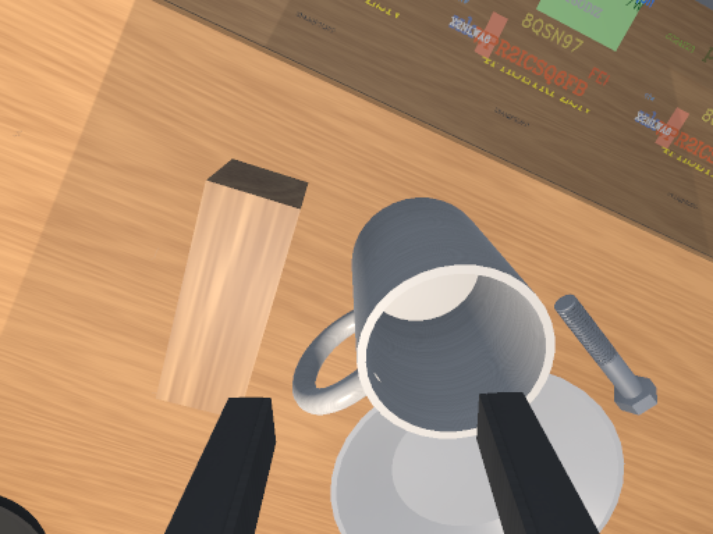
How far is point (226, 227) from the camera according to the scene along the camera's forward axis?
19.9 cm

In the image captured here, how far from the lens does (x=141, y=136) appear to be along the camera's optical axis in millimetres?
235

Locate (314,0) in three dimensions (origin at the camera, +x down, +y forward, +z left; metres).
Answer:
(-0.442, 0.871, 0.070)

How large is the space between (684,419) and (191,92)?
0.313 metres

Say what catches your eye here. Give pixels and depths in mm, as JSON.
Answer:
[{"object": "plate", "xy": [453, 477], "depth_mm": 303}, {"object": "bolt", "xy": [625, 383], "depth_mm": 270}, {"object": "block", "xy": [229, 284], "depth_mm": 207}, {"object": "mug", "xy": [431, 324], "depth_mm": 261}]

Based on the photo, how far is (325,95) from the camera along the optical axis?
231 millimetres

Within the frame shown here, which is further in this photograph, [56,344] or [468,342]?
[56,344]

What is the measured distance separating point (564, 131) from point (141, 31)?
34.91 inches

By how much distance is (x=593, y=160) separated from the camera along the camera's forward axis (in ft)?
3.206

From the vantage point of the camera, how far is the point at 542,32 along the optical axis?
89.7 centimetres

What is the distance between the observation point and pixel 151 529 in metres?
0.316

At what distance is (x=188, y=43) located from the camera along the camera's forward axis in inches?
8.75

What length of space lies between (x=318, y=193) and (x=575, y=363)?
166 mm

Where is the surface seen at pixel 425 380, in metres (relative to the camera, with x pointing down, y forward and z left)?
(0.047, 0.215, -0.028)

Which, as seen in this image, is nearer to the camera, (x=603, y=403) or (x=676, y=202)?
(x=603, y=403)

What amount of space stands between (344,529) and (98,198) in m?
0.216

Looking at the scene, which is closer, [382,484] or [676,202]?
[382,484]

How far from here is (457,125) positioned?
3.111ft
